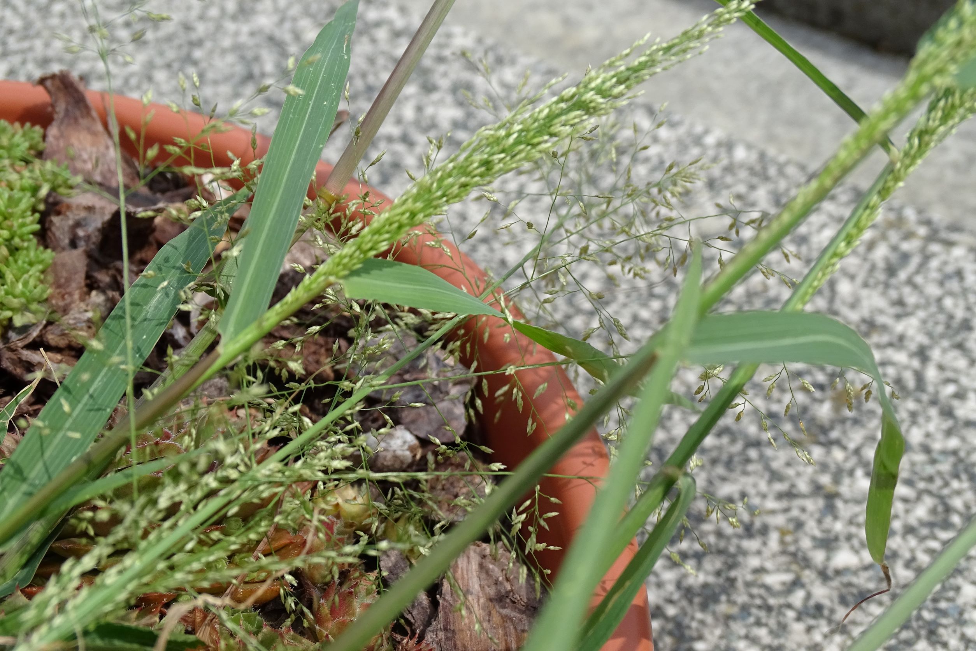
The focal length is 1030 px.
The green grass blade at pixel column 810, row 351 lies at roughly 27.1 cm from the camera.
